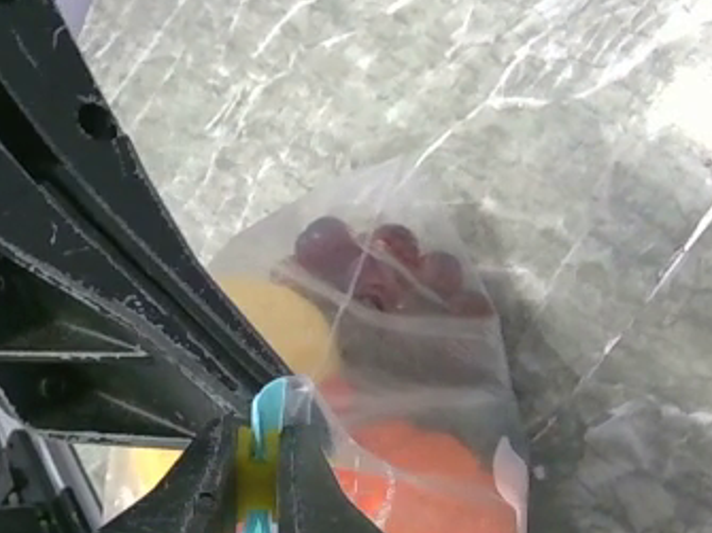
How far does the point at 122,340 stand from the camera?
166 mm

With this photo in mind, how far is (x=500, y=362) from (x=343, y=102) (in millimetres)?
169

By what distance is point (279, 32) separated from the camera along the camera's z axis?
1.567ft

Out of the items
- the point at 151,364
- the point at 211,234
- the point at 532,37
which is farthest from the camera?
the point at 211,234

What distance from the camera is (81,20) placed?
2.163 ft

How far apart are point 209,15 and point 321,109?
137mm

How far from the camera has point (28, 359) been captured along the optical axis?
0.177 metres

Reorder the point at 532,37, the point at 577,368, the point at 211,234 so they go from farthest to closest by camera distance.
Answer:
the point at 211,234, the point at 532,37, the point at 577,368

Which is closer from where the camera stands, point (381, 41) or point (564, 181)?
point (564, 181)

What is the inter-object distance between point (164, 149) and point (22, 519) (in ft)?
0.913

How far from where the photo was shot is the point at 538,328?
33.5cm

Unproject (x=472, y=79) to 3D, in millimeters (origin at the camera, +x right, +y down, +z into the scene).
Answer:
(50, -81, 377)

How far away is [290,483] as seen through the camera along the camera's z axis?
108 millimetres

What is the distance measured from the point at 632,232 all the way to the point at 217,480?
24.1 centimetres

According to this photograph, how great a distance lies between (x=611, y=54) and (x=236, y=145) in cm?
23.1

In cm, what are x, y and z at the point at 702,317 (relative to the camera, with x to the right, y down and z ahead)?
(11.7, 1.8, 29.2)

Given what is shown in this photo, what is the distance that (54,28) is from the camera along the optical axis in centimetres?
17.2

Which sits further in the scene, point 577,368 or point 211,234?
point 211,234

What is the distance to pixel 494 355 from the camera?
0.333 meters

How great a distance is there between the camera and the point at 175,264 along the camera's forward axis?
162mm

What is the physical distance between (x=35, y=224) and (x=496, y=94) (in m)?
0.250

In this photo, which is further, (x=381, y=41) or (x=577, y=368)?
(x=381, y=41)

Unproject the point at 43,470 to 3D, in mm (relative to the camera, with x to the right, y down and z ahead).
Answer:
(-238, 155, 608)
